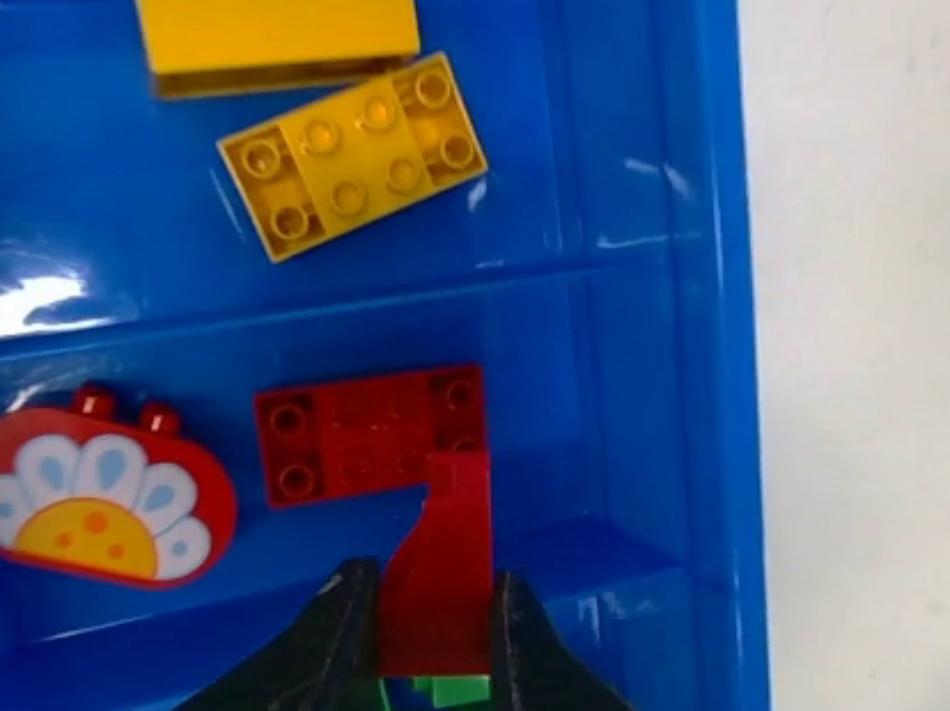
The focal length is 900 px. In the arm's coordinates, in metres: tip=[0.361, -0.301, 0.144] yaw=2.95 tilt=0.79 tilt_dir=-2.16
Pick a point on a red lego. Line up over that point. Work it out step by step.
Red lego: pixel (359, 436)
Going straight down, the gripper lands at: (317, 493)
Gap right in the picture ≈ 0.011 m
Gap up in the picture ≈ 0.015 m
Picture right, in the arm's axes = (cos(yaw), sin(yaw)) = (cos(2.95), sin(2.95)) = (-0.982, 0.190)
Picture up, in the arm's axes = (-sin(yaw), cos(yaw)) = (-0.190, -0.982)
Move = gap right · picture right + gap up · picture up = 0.011 · (-0.982, 0.190) + 0.015 · (-0.190, -0.982) = (-0.014, -0.013) m
New position = tip + move = (0.361, -0.301) + (-0.014, -0.013) = (0.347, -0.314) m
Distance to move = √((-0.014)² + (-0.013)²) = 0.019 m
Already lined up (within 0.02 m)? 0.019 < 0.02, so yes
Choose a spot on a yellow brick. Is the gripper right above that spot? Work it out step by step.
Yellow brick: pixel (368, 150)
Going straight down, the gripper lands at: (317, 493)
Gap right in the picture ≈ 0.014 m
Gap up in the picture ≈ 0.088 m
Picture right, in the arm's axes = (cos(yaw), sin(yaw)) = (cos(2.95), sin(2.95)) = (-0.982, 0.190)
Picture up, in the arm's axes = (-sin(yaw), cos(yaw)) = (-0.190, -0.982)
Move = gap right · picture right + gap up · picture up = 0.014 · (-0.982, 0.190) + 0.088 · (-0.190, -0.982) = (-0.030, -0.084) m
New position = tip + move = (0.361, -0.301) + (-0.030, -0.084) = (0.331, -0.385) m
Distance to move = √((-0.030)² + (-0.084)²) = 0.089 m
Lined up (within 0.02 m)? 0.089 ≥ 0.02, so no
